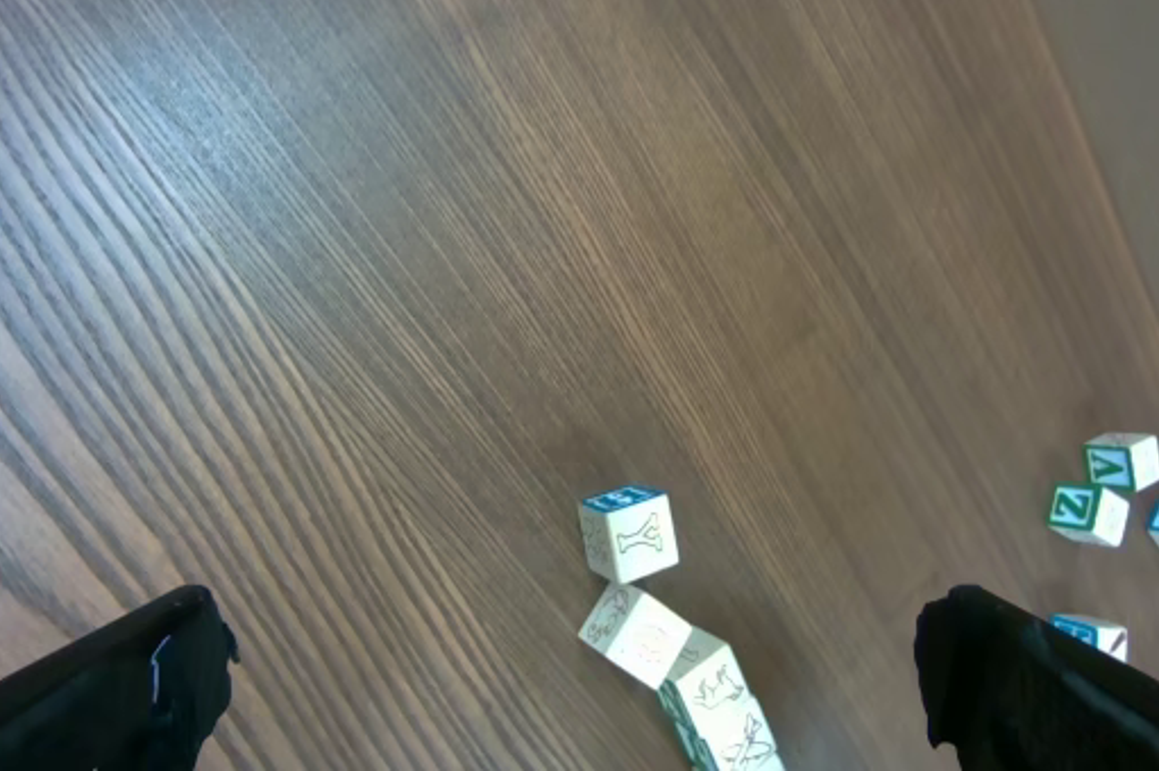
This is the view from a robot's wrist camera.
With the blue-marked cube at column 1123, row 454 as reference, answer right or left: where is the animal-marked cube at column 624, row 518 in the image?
left
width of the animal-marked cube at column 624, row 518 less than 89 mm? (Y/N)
Y
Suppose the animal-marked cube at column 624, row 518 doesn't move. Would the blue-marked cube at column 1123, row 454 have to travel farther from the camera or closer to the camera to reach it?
closer
